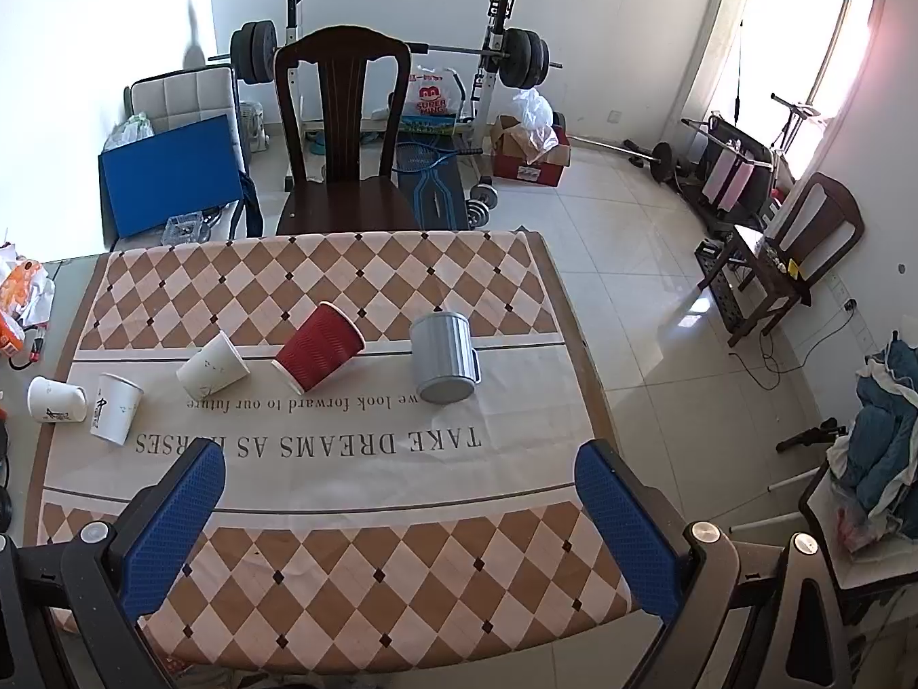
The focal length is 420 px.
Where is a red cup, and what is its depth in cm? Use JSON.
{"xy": [329, 337], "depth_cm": 55.9}
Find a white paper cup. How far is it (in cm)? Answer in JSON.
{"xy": [118, 395], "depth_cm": 49.3}
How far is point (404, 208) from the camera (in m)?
1.39
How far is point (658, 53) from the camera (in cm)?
200.4
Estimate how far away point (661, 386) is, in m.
1.50
